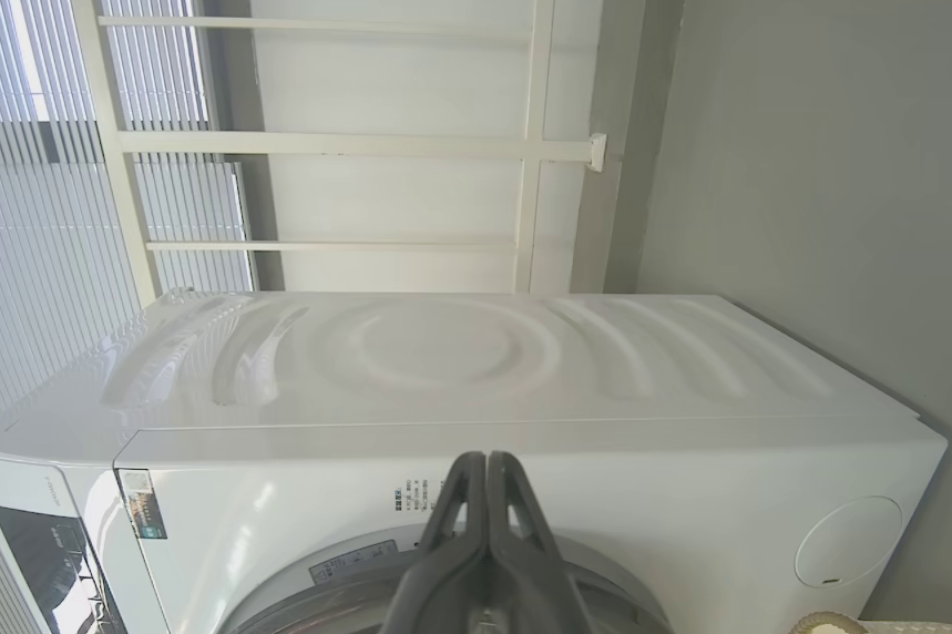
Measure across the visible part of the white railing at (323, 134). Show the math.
True size ≈ 78.8 cm
Edges: (102, 143), (543, 127)
Apparent size = √((543 - 102)² + (143 - 127)²) = 441 px
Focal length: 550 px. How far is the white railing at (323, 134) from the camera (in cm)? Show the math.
Distance = focal length · true size / apparent size = 550 · 78.8 / 441 = 98.3 cm
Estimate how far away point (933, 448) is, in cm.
41.9
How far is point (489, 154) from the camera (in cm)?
105.3
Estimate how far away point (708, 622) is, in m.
0.49
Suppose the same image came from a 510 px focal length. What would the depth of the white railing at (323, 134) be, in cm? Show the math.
Distance = focal length · true size / apparent size = 510 · 78.8 / 441 = 91.1 cm
